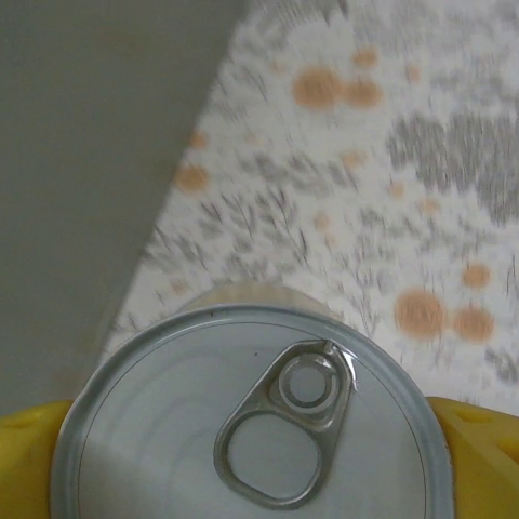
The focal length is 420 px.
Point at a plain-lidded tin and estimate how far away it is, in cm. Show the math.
Position in the image: (135, 456)
Opposite edges: (70, 411), (431, 411)
Apparent size = 431 − 70 = 361 px
Physical size ≈ 6.8 cm
Distance from the camera = focal length × physical size ÷ apparent size = 420 × 6.8 ÷ 361 = 7.9 cm
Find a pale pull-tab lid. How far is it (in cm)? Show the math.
Position in the image: (275, 446)
Opposite edges: (248, 497), (337, 345)
Apparent size = √((337 − 248)² + (497 − 345)²) = 176 px
Physical size ≈ 3.3 cm
Distance from the camera = focal length × physical size ÷ apparent size = 420 × 3.3 ÷ 176 = 7.9 cm
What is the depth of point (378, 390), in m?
0.08
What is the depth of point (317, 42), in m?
0.40
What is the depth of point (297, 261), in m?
0.35
